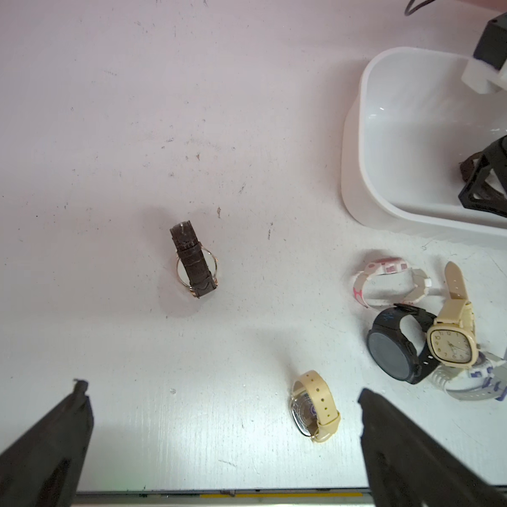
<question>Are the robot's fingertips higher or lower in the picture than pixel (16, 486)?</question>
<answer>In the picture, the robot's fingertips appear higher than pixel (16, 486).</answer>
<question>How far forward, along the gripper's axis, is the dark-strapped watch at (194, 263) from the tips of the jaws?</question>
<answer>About 0.136 m, forward only.</answer>
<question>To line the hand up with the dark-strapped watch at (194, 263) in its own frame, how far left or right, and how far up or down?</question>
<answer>Shift 0.021 m to the left and 0.024 m down.</answer>
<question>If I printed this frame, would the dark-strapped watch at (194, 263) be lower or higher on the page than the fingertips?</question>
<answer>In the frame, the dark-strapped watch at (194, 263) appears higher than the fingertips.</answer>
